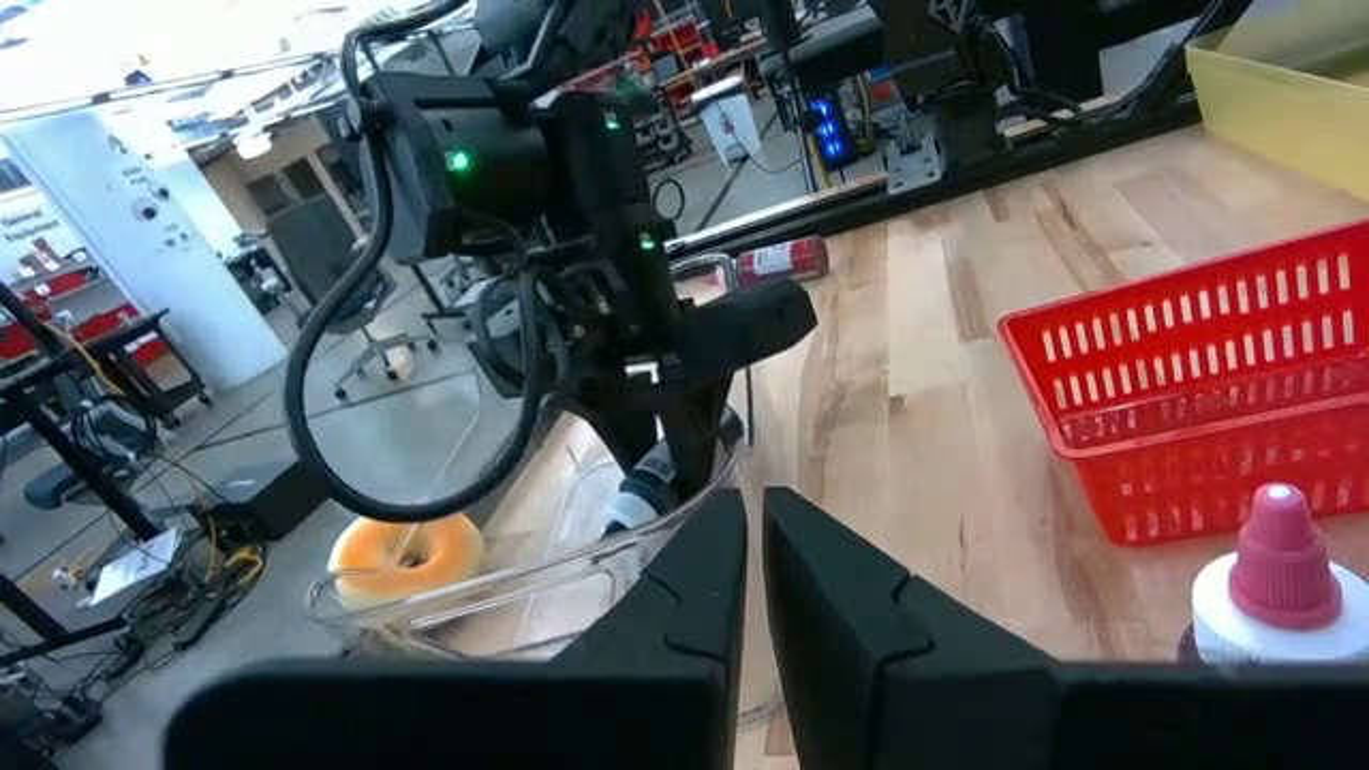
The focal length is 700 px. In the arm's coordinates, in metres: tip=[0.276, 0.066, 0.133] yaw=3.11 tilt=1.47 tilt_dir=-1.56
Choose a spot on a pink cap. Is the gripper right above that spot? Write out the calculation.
Pink cap: pixel (1265, 591)
Where the gripper would land: below the image
Error right in the image ≈ 0.081 m
Error up in the image ≈ 0.012 m
Image right, in the arm's axes = (cos(yaw), sin(yaw)) = (cos(3.11), sin(3.11)) = (-1.000, 0.032)
Image up, in the arm's axes = (-sin(yaw), cos(yaw)) = (-0.032, -1.000)
Move = error right × image right + error up × image up = 0.081 × (-1.000, 0.032) + 0.012 × (-0.032, -1.000) = (-0.081, -0.009) m
New position = tip + move = (0.276, 0.066) + (-0.081, -0.009) = (0.195, 0.057) m
Length of the move = √((-0.081)² + (-0.009)²) = 0.081 m
Lined up (within 0.02 m)? 0.081 ≥ 0.02, so no
